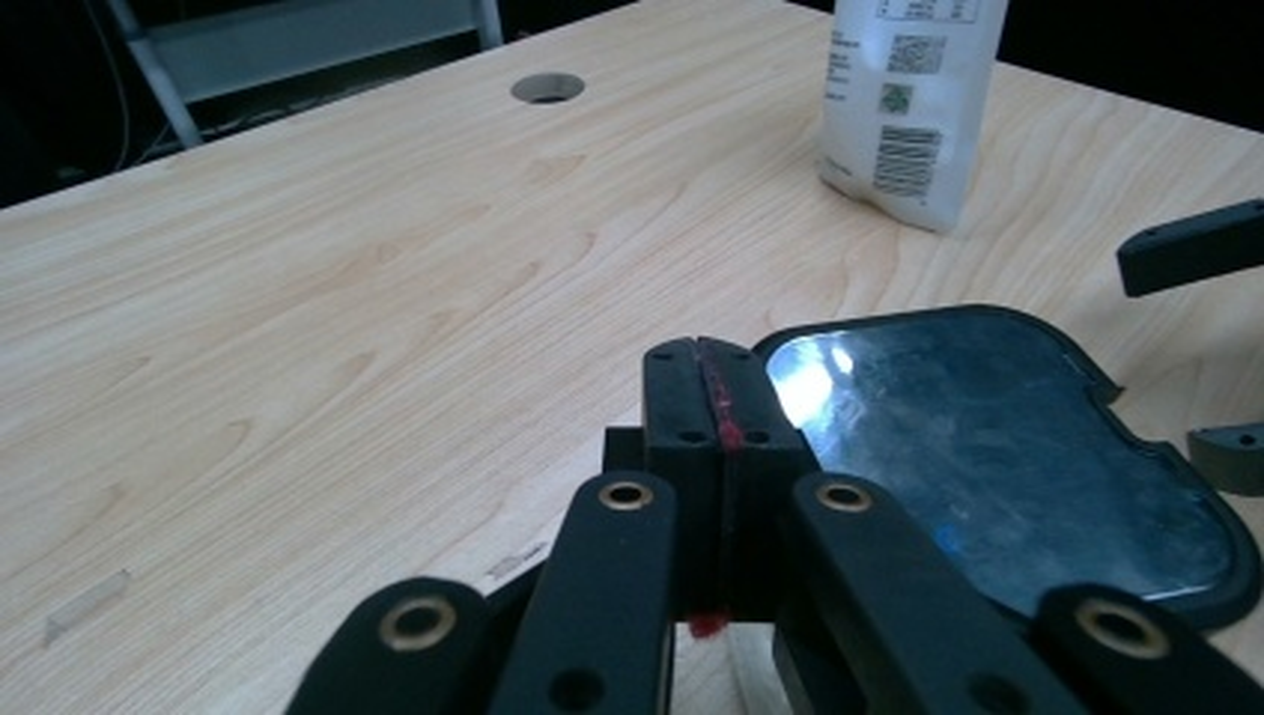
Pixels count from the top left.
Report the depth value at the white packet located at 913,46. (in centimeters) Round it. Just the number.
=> 27
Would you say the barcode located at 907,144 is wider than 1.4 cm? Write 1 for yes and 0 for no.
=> 1
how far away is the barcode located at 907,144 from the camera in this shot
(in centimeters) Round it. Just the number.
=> 29
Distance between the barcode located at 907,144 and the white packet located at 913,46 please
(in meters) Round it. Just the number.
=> 0.04
